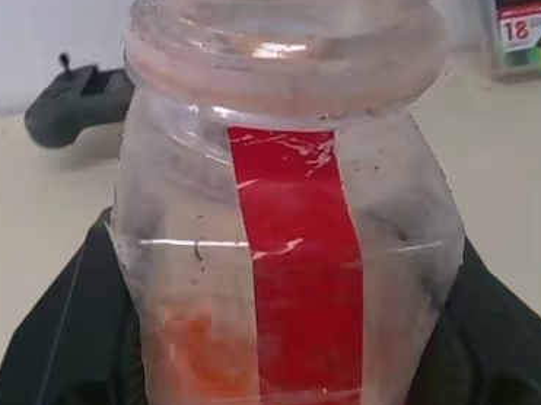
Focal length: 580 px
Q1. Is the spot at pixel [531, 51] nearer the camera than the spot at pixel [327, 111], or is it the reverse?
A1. The spot at pixel [327, 111].

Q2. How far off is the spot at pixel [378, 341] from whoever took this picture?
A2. It's roughly 6.5 cm from the lens.

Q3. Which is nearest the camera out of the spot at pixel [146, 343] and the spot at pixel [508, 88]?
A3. The spot at pixel [146, 343] is nearer.

